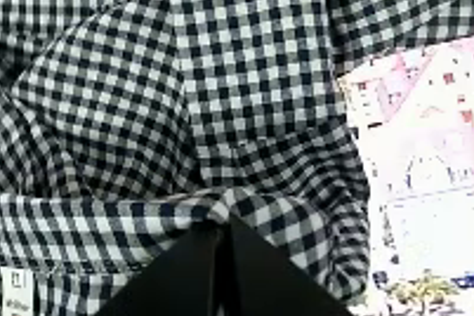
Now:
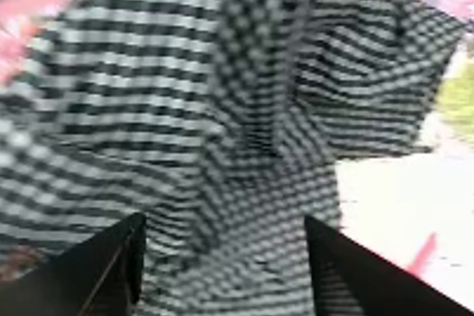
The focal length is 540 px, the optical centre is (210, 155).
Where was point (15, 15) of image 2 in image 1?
out of view
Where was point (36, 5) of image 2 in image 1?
out of view
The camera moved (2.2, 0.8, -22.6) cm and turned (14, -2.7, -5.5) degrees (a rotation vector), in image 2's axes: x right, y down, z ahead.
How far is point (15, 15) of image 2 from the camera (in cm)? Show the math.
Match in image 1: out of view, so can't triangulate
Depth by eye ≈ 56.7 cm
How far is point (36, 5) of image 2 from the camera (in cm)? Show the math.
Match in image 1: out of view, so can't triangulate
Depth by eye ≈ 56.4 cm
